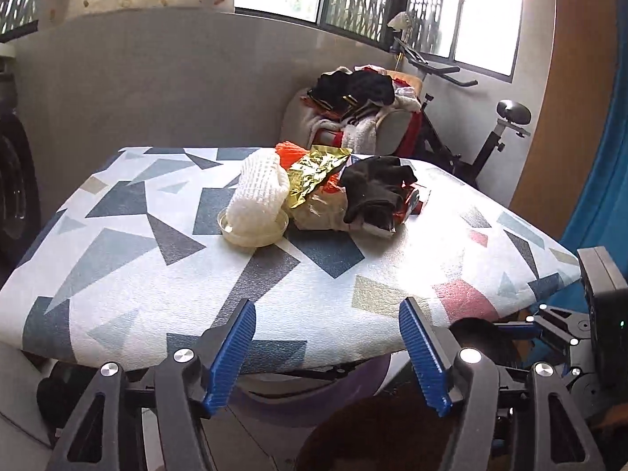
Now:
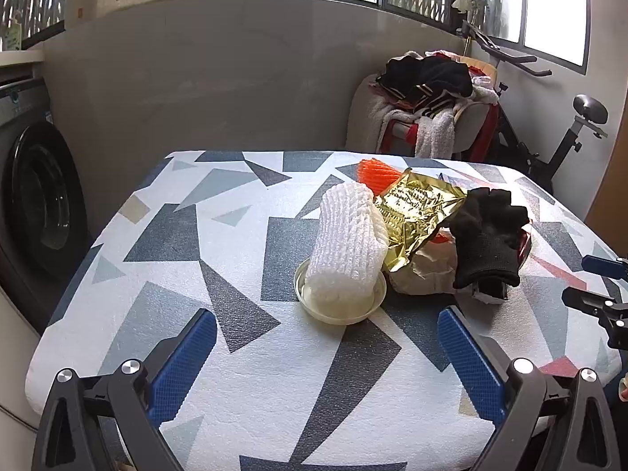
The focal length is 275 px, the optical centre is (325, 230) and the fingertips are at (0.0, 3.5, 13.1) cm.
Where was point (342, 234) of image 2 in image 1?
[253, 178]
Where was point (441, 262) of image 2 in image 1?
[334, 205]
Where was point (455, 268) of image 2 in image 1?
[345, 209]
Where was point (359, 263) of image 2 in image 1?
[263, 193]
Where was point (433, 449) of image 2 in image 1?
[330, 332]
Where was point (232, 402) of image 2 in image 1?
[164, 296]
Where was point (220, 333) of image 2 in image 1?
[159, 255]
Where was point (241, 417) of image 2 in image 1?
[170, 305]
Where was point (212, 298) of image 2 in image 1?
[155, 234]
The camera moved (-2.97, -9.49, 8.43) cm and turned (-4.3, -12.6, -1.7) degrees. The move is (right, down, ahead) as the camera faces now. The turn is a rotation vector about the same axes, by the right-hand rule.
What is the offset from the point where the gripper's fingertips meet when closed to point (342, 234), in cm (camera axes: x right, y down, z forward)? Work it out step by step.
In image 1: (253, 178)
Lens distortion: small
Corrected for the turn = (253, 178) rotated by (4.3, 12.6, 1.7) degrees = (316, 157)
Parallax in y = 157 - 234 = -77 px
Pixels from centre = 157 - 230 = -73 px
Depth = (focal length * move down - pixels from centre * move ahead) / parallax = (275 * (-9.49) - (-73) * 8.43) / (-77) = (-2609.75 - (-615.39)) / (-77) = -1994.36 / (-77) = 25.9 cm
Right of the camera = (x - centre x) * depth / focal length = (342 - 325) * 25.9 / 275 = 1.6 cm
Down from the camera = (y - centre y) * depth / focal length = (234 - 230) * 25.9 / 275 = 0.4 cm
Offset = (right, down, depth) - fingertips = (1.6, 0.4, 25.9) - (0.0, 3.5, 13.1) = (1.6, -3.1, 12.8) cm
Would closing now pinch that exact spot? no
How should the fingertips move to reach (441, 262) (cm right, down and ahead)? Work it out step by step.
In image 1: (334, 205)
Lens distortion: small
Corrected for the turn = (334, 205) rotated by (4.3, 12.6, 1.7) degrees = (398, 184)
Parallax in y = 184 - 262 = -78 px
Pixels from centre = 184 - 230 = -46 px
Depth = (focal length * move down - pixels from centre * move ahead) / parallax = (275 * (-9.49) - (-46) * 8.43) / (-78) = (-2609.75 - (-387.78)) / (-78) = -2221.97 / (-78) = 28.5 cm
Right of the camera ~ 12.9 cm
Down from the camera ~ 3.5 cm
Offset = (right, down, depth) - fingertips = (12.9, 3.5, 28.5) - (0.0, 3.5, 13.1) = (12.9, 0.0, 15.4) cm
Would closing now pinch that exact spot? no
